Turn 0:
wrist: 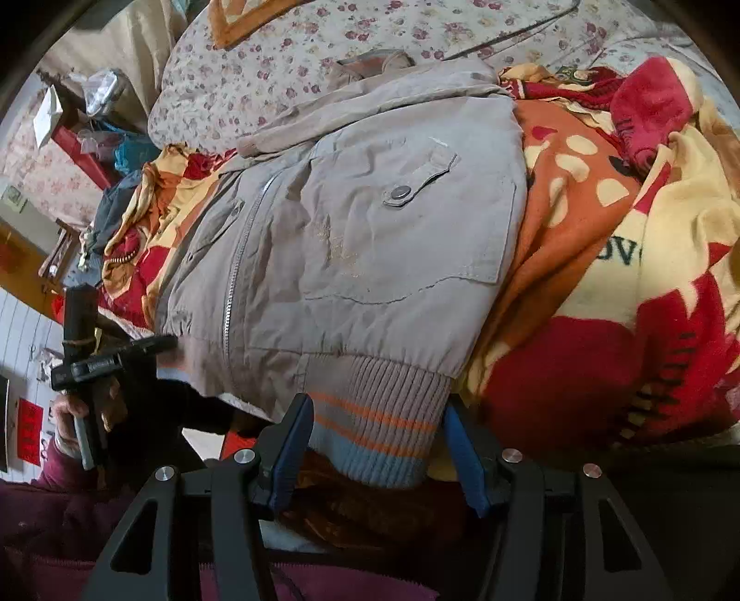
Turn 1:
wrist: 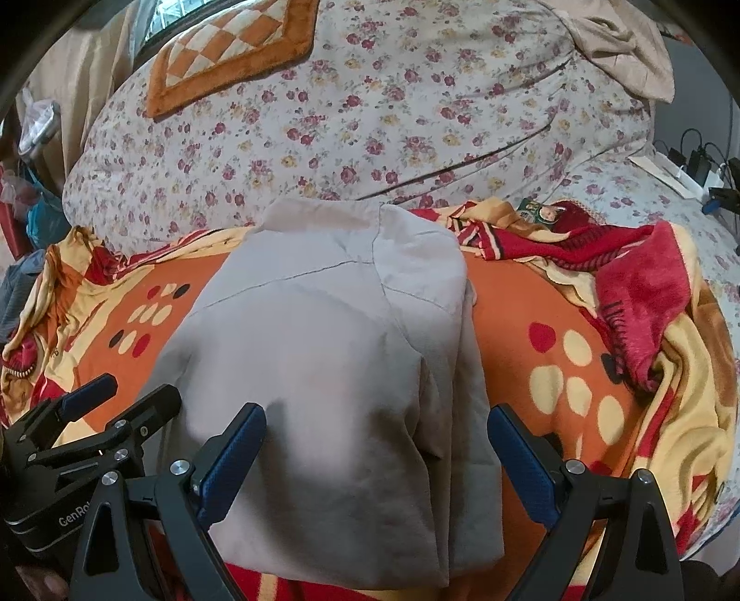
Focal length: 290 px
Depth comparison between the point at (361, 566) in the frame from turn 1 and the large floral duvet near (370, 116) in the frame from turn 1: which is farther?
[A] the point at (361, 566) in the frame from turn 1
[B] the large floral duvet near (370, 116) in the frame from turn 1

B

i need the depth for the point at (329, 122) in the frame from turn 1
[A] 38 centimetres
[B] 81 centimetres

A

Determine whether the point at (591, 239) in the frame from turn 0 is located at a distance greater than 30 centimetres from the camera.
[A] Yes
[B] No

B

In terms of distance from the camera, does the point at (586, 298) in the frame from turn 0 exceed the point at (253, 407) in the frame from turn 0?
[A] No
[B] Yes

A

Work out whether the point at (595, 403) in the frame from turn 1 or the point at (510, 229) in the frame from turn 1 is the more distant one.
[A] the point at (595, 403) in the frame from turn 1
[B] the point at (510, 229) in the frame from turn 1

B

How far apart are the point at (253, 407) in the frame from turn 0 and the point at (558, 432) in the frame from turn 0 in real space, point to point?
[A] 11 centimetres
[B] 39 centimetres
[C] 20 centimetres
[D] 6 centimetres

C

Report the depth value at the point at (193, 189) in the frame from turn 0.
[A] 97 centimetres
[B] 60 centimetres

B

